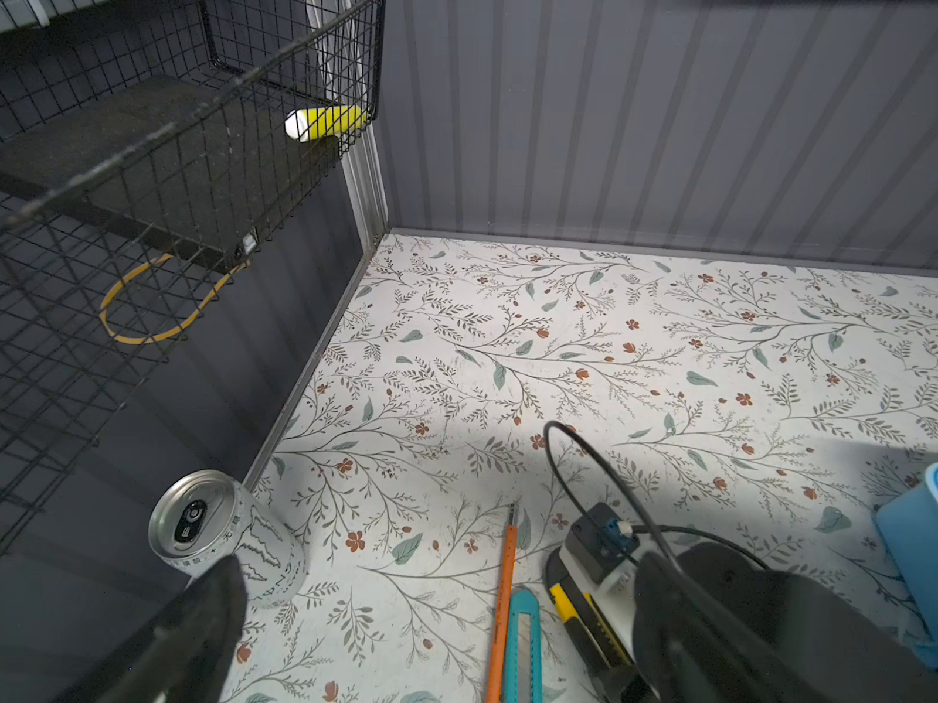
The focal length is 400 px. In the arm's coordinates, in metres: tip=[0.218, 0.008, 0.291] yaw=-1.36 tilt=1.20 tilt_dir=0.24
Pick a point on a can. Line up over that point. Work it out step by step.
Can: pixel (208, 521)
Going straight down, the gripper lands at: (466, 684)
Offset right in the image ≈ -0.156 m
Offset up in the image ≈ 0.070 m
Image right, in the arm's axes = (cos(yaw), sin(yaw)) = (cos(-1.36), sin(-1.36)) = (0.209, -0.978)
Image up, in the arm's axes = (-sin(yaw), cos(yaw)) = (0.978, 0.209)
Move = offset right × image right + offset up × image up = -0.156 × (0.209, -0.978) + 0.070 × (0.978, 0.209) = (0.036, 0.167) m
Target = tip + move = (0.218, 0.008) + (0.036, 0.167) = (0.254, 0.175) m
Distance to move = √(0.036² + 0.167²) = 0.171 m
Lined up before moving (within 0.02 m)? 0.171 ≥ 0.02, so no
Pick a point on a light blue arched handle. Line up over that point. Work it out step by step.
Light blue arched handle: pixel (525, 604)
Going straight down, the gripper lands at: (466, 684)
Offset right in the image ≈ 0.052 m
Offset up in the image ≈ 0.048 m
Image right, in the arm's axes = (cos(yaw), sin(yaw)) = (cos(-1.36), sin(-1.36)) = (0.209, -0.978)
Image up, in the arm's axes = (-sin(yaw), cos(yaw)) = (0.978, 0.209)
Move = offset right × image right + offset up × image up = 0.052 × (0.209, -0.978) + 0.048 × (0.978, 0.209) = (0.058, -0.041) m
Target = tip + move = (0.218, 0.008) + (0.058, -0.041) = (0.276, -0.033) m
Distance to move = √(0.058² + (-0.041)²) = 0.071 m
Lined up before moving (within 0.02 m)? 0.071 ≥ 0.02, so no
